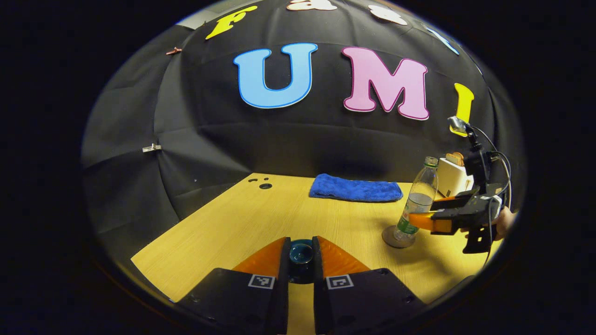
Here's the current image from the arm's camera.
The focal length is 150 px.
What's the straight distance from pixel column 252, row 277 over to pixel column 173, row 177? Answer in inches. I get 31 in.
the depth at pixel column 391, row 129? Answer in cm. Somewhere near 48 cm.
